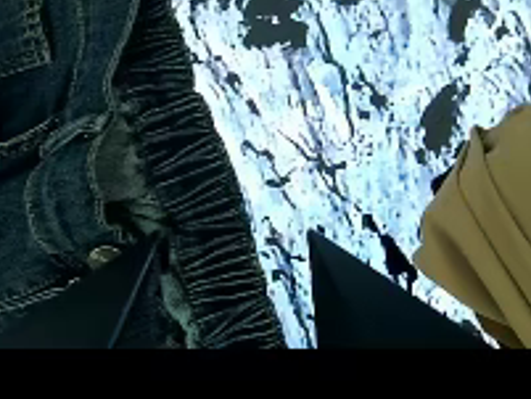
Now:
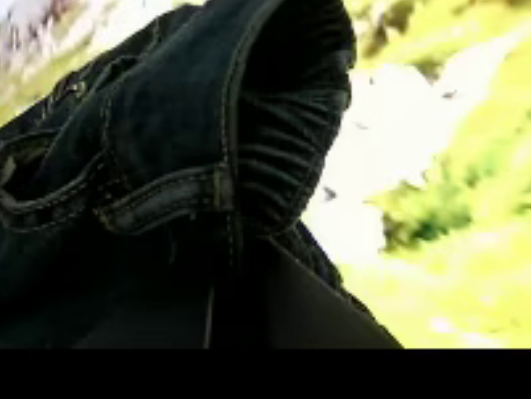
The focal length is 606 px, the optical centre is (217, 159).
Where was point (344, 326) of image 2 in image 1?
on the gripper
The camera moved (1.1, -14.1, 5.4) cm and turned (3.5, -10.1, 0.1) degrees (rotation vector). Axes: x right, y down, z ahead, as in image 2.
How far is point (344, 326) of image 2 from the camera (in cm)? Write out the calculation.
In image 1: it moves with the camera, so can't triangulate
Estimated depth ≈ 12.9 cm
